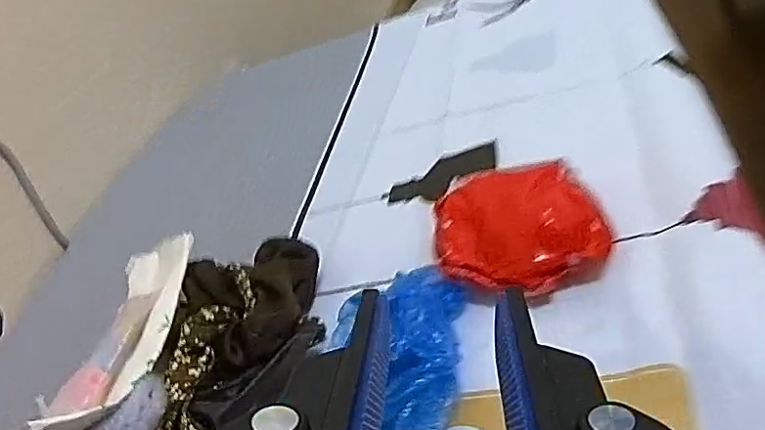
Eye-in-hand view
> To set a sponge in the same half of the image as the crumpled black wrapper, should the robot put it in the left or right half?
left
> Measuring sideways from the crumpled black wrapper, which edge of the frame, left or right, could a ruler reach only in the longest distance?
right
